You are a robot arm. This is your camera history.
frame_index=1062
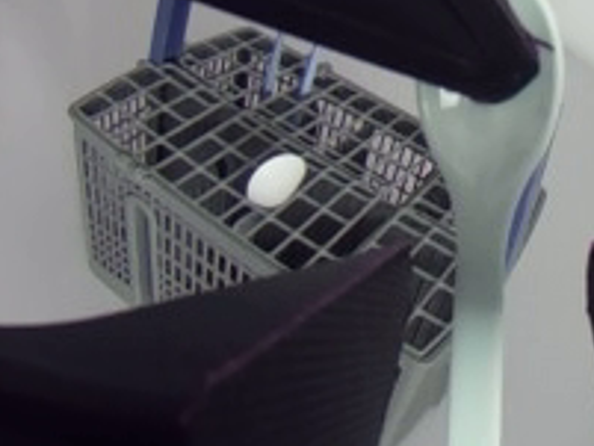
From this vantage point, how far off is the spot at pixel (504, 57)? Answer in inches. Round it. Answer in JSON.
{"value_in": 4}
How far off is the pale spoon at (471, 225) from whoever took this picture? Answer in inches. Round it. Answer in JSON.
{"value_in": 5}
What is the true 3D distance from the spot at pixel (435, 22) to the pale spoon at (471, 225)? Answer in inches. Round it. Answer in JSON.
{"value_in": 2}
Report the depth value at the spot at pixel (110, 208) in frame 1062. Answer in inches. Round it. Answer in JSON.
{"value_in": 14}
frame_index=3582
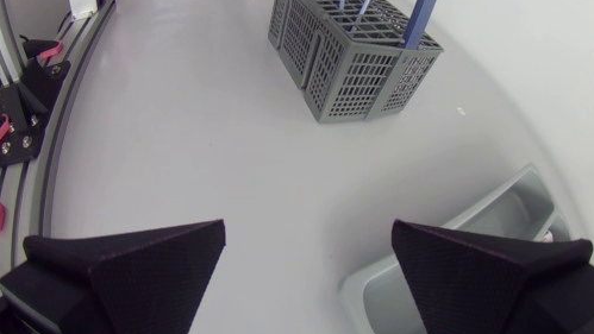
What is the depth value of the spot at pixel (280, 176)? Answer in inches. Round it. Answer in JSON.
{"value_in": 11}
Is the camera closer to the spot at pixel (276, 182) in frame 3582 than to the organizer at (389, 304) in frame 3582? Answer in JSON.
{"value": false}
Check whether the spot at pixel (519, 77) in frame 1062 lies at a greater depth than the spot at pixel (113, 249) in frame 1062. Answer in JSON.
{"value": false}
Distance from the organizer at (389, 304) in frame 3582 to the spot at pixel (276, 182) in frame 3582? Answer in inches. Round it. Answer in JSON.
{"value_in": 6}
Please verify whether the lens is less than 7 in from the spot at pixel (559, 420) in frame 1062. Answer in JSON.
{"value": false}
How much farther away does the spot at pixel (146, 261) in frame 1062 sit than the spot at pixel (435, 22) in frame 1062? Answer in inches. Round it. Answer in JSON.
{"value_in": 11}
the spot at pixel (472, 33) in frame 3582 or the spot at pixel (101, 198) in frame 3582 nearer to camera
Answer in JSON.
{"value": "spot at pixel (101, 198) in frame 3582"}
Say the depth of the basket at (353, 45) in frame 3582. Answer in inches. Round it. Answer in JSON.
{"value_in": 9}
